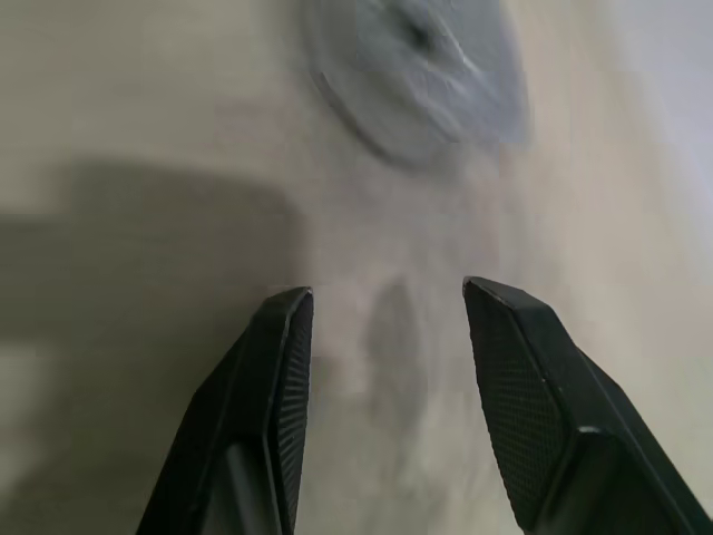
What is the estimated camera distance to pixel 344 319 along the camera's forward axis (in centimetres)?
11.2

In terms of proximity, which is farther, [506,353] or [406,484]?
[406,484]

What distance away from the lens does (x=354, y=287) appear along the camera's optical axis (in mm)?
116

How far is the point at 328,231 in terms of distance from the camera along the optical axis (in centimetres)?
11.3

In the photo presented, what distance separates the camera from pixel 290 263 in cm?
10.3

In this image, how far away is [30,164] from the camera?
73mm

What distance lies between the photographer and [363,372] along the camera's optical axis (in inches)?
4.45

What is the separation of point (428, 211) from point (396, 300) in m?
0.033

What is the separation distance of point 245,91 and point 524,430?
9.1 cm

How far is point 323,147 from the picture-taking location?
4.56 inches

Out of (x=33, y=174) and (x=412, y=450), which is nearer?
(x=33, y=174)

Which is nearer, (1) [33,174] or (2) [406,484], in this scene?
(1) [33,174]

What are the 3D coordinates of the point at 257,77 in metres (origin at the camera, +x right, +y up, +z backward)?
(-0.022, 0.045, -0.105)

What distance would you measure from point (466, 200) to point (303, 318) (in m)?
0.091

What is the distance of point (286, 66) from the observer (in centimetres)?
11.1

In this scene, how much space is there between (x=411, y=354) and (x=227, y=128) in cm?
7.6

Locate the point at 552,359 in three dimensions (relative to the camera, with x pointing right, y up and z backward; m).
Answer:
(0.030, -0.014, -0.065)

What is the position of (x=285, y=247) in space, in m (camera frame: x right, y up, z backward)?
(-0.015, 0.004, -0.103)

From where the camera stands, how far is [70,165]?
0.076 metres

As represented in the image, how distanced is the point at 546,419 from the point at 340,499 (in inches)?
2.28

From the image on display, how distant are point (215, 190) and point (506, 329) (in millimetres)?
64
